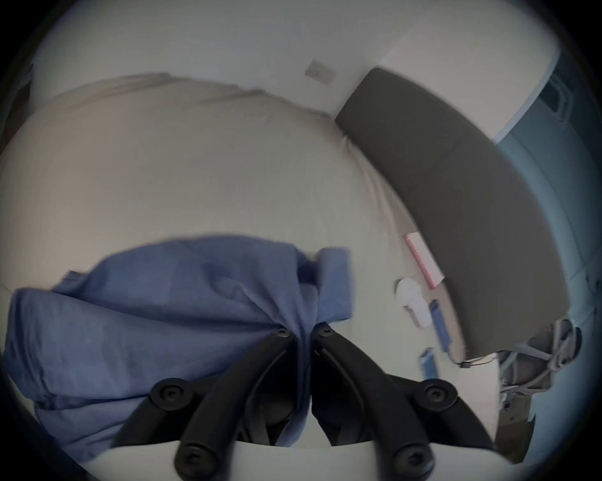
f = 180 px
Prompt: Estimate how far from the lens the surface at <397, 222> is. Don't use digits.
Response: Forty-four centimetres

Prompt: Tell me the distance from the viewpoint to the surface at <271, 84>. Don't use digits.
Response: Sixty-three centimetres

Prompt: Compared with the surface at <287, 347>, is the surface at <421, 196> farther from the camera? True or false?
Response: True

Prompt: What depth would a depth sensor at the camera report for the surface at <410, 202>? Don't use digits.
Response: Sixty-four centimetres

Prompt: Along the viewing direction, how far away is the surface at <194, 276>? Don't use digits.
Response: Fourteen centimetres

